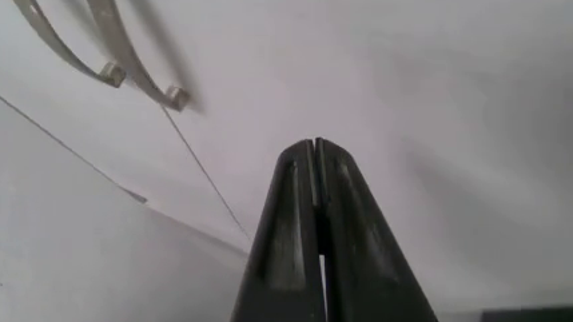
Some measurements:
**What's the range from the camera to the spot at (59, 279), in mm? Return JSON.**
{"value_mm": 929}

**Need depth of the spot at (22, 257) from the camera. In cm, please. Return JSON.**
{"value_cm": 94.4}

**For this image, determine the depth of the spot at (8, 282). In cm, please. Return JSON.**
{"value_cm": 93.0}

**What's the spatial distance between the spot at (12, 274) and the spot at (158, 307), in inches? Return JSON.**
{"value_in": 13.1}

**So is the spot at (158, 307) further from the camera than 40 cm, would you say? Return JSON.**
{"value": true}

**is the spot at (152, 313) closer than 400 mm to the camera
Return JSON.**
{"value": false}

